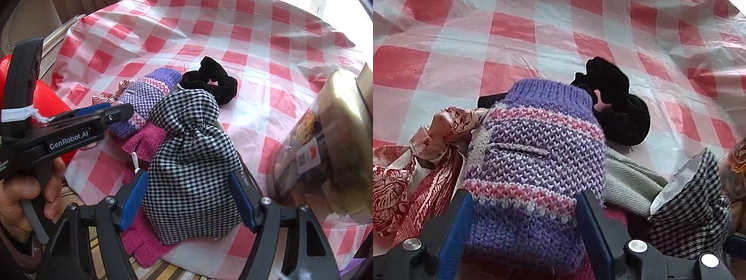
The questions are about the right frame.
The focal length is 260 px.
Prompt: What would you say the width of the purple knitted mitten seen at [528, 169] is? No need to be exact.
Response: 8 cm.

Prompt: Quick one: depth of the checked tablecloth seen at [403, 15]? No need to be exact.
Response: 25 cm.

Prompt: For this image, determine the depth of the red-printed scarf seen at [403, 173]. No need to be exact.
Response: 14 cm.

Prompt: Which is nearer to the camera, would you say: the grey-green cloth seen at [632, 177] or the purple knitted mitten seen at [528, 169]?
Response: The purple knitted mitten.

